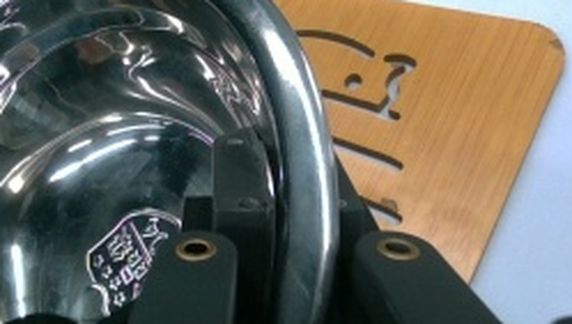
Report the depth value at the bowl @ column 74, row 173.
A. 9.1 inches B. 4.3 inches C. 6.3 inches
-> C
Quick one: the spot at column 286, row 1 nearer the lens than the spot at column 536, row 162?
A. Yes B. No
-> B
Length of the straight line joining the spot at column 203, row 251 and the wooden board @ column 442, row 106?
A. 4.3 inches B. 8.8 inches C. 18.3 inches
-> A
Is the wooden board @ column 442, row 106 nearer the camera than the spot at column 203, row 251 is?
A. Yes B. No
-> B
Estimate the distance from the camera to the spot at column 511, row 201.
A. 5.7 inches B. 10.8 inches
-> A
What is the depth value of the spot at column 297, row 19?
A. 7.5 inches B. 4.1 inches
-> A
From this vantage point, how far off is the spot at column 281, row 311?
A. 2.9 inches B. 0.9 inches C. 1.6 inches
-> A
